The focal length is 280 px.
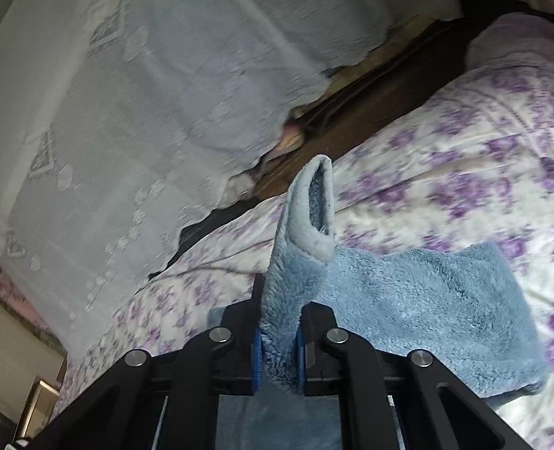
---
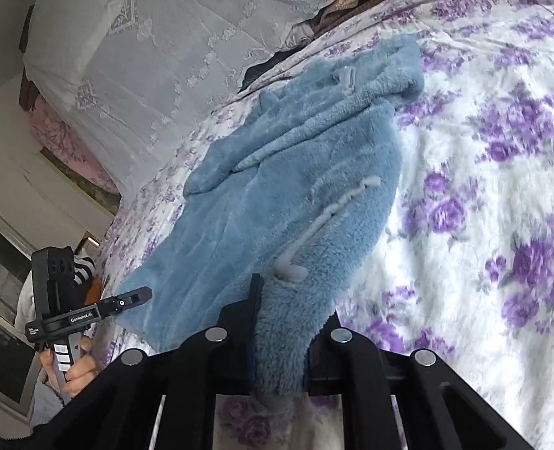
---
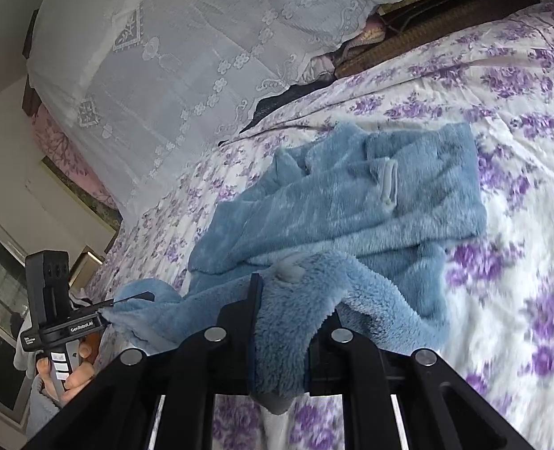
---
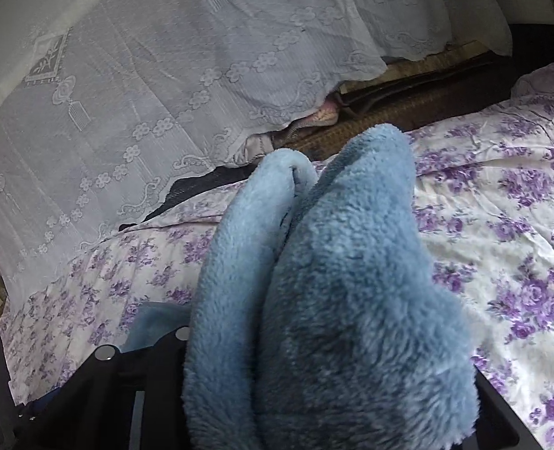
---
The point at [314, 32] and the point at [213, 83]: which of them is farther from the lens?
I think the point at [213, 83].
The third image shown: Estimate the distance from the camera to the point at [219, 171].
About 68.1 centimeters.
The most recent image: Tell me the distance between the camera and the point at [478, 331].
The camera is 15.1 centimeters from the point at [478, 331].
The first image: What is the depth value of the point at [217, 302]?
47.2 centimeters or so.
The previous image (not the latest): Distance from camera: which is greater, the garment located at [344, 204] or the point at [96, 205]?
That's the point at [96, 205].
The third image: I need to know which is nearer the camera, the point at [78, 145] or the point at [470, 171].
The nearer one is the point at [470, 171].
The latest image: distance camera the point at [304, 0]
That's 40.2 centimeters.
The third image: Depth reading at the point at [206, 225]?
The camera is 52.9 centimeters from the point at [206, 225].
